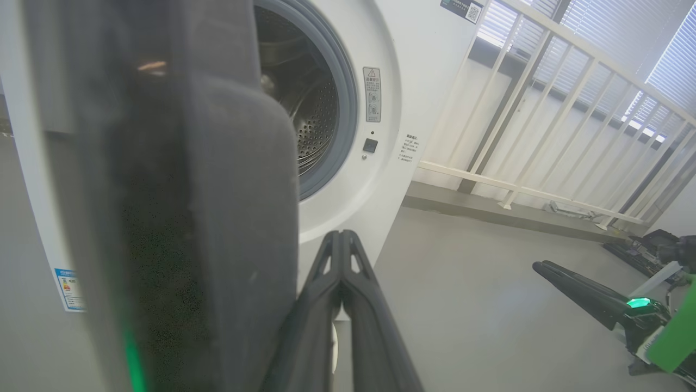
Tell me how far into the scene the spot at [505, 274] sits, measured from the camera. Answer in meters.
1.093 meters.
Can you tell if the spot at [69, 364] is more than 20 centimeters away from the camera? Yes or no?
Yes.
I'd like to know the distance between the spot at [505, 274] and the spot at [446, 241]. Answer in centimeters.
26.5 centimeters.
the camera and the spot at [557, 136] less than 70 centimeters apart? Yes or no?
No.
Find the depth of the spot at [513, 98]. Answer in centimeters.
130.9 centimeters.
